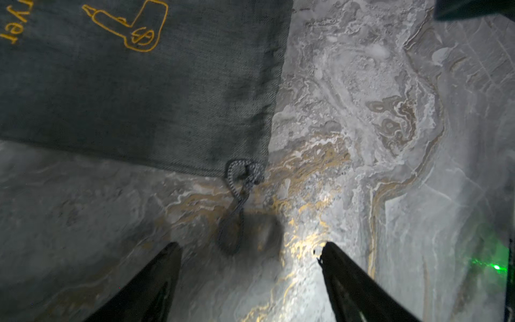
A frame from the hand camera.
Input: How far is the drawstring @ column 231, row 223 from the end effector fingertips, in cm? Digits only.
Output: 3.4
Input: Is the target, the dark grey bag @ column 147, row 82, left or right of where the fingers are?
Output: left
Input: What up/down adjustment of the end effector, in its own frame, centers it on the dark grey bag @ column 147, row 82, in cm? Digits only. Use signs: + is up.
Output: 7.1
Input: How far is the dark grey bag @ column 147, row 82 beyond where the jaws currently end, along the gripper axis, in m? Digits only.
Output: 0.082
